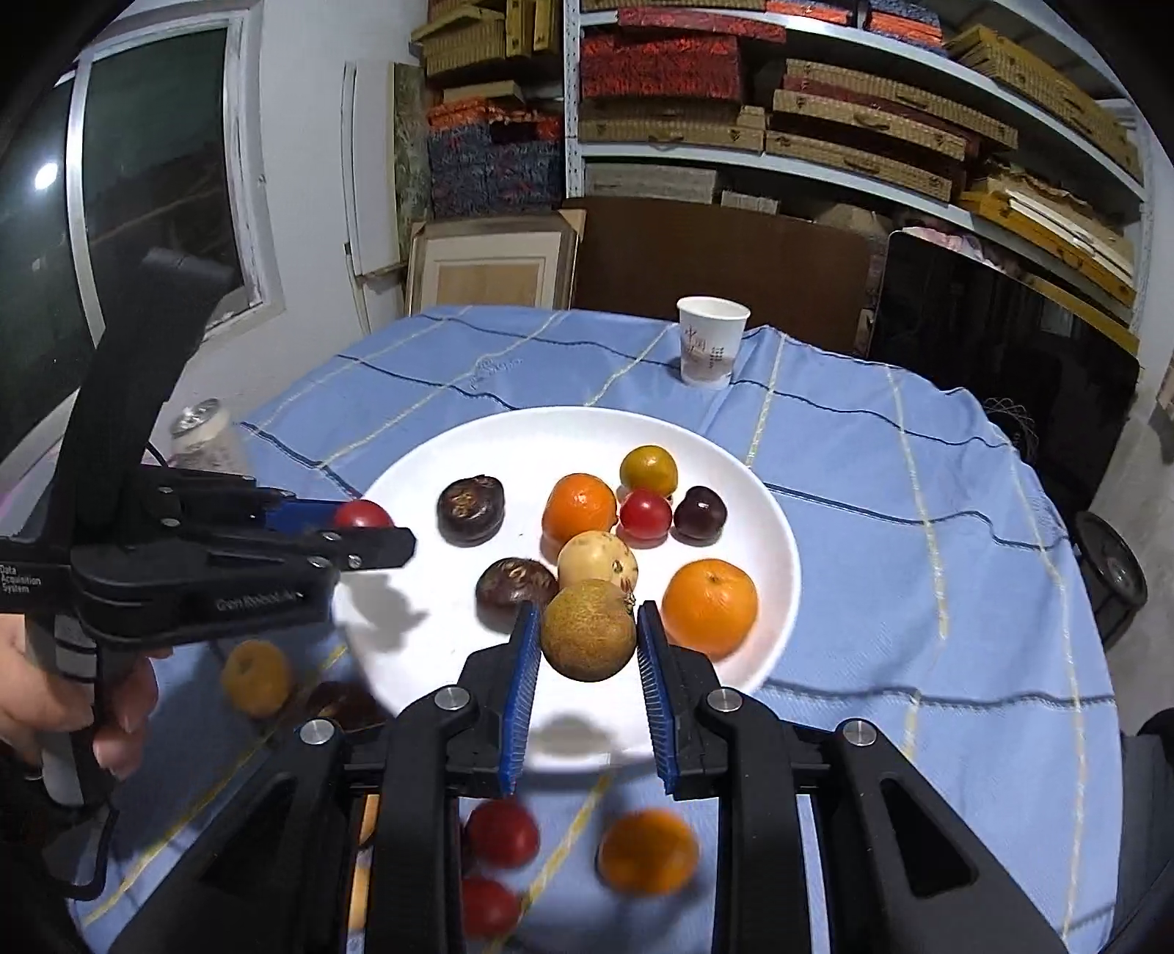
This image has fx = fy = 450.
Input: With image x growing to the right, if the target is the dark chestnut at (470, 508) and the gripper is at the paper cup, is the error (target x minus gripper x) positive or negative? Return JSON.
Output: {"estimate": "negative"}
Input: If the tan round fruit at (588, 627) is ranked as less distant from the camera than the dark chestnut, is that ranking wrong or correct? Return JSON.
Output: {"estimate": "correct"}
Input: Suppose each object is pasted where the other one was. Is the dark chestnut now to the right or left of the paper cup? Return JSON.
Output: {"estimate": "right"}
Input: For an observer way out past the paper cup and the red tomato at (503, 833), facing the camera, which would be the background object, the red tomato at (503, 833) or the paper cup? Return JSON.
Output: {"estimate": "the red tomato"}
